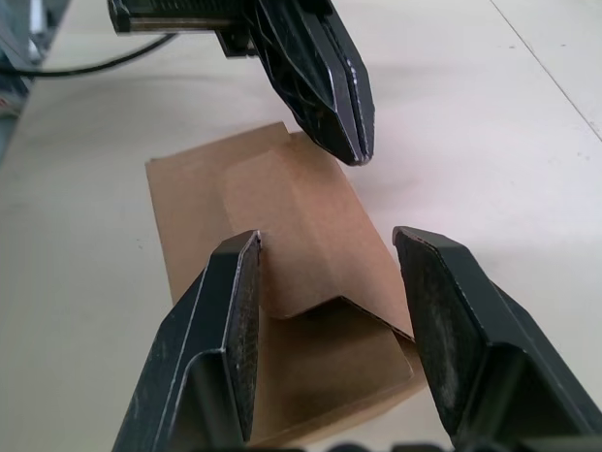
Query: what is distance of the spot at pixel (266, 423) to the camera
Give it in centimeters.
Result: 8.7 cm
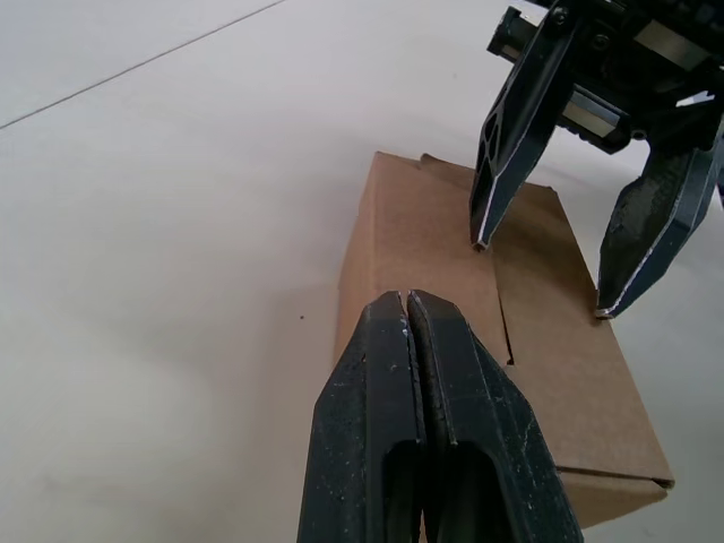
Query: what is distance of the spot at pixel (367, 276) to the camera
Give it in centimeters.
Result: 11.4 cm
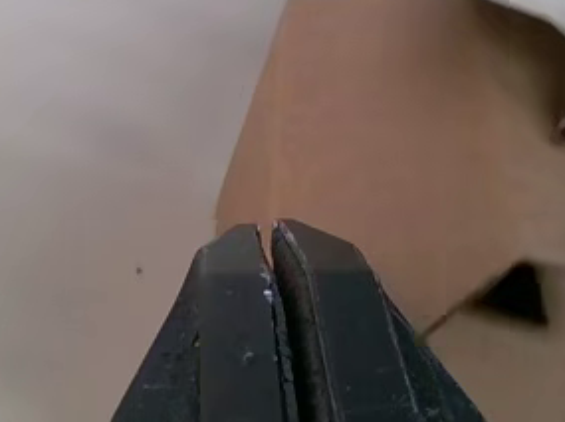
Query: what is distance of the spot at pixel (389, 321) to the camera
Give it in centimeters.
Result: 7.2 cm
